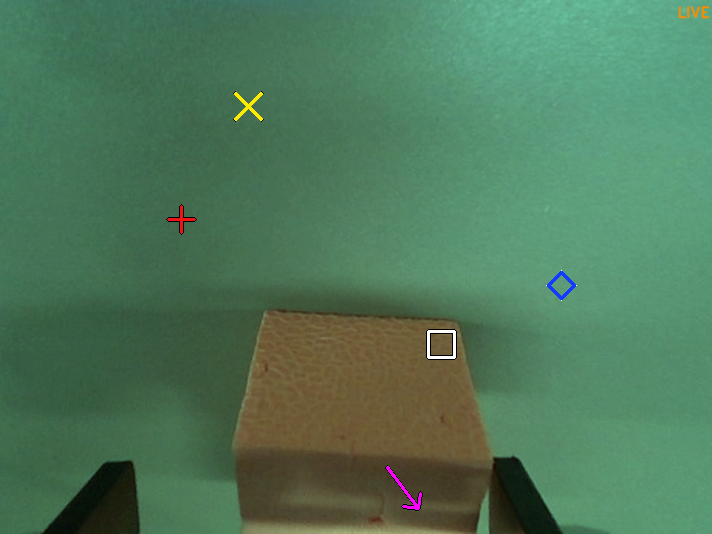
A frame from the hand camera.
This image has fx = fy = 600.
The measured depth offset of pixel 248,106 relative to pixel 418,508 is 1.0 in.
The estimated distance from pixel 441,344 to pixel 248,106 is 3.4 in.
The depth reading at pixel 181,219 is 6.9 in.
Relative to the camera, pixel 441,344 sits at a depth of 6.9 in.
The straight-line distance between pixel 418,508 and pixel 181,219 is 4.0 in.
